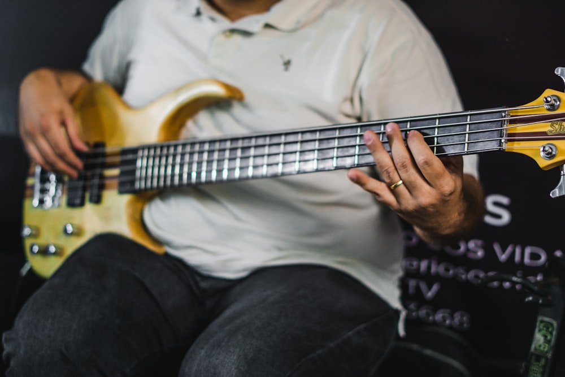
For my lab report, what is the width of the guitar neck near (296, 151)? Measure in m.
0.07 metres

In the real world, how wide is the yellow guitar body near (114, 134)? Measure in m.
0.33 metres

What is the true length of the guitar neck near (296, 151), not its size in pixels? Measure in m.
0.65 metres

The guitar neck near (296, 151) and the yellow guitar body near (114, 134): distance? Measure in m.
0.46 metres

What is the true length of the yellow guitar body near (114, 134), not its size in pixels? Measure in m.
0.49 metres

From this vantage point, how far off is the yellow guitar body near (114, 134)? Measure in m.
1.64 metres

